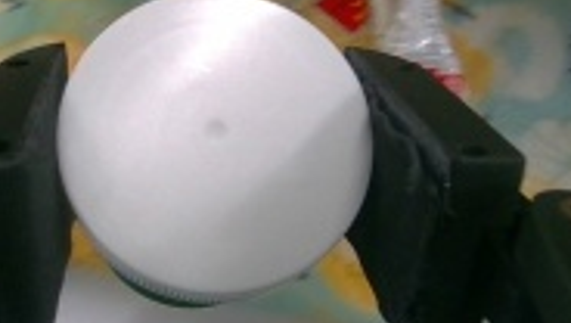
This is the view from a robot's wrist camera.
- Compared with the spot at (35, 4), is the small white bottle at (215, 144) closer to the camera? Return a boolean.
= true
- For this image, determine the depth of the spot at (20, 116). (Unit: centimeters) Leave out the unit.
= 7.1
- What's the depth of the spot at (333, 85) in this frame in centimeters? Leave out the unit.
= 8.5
- For this image, determine the depth of the spot at (383, 48). (Unit: centimeters) Leave out the unit.
= 23.8
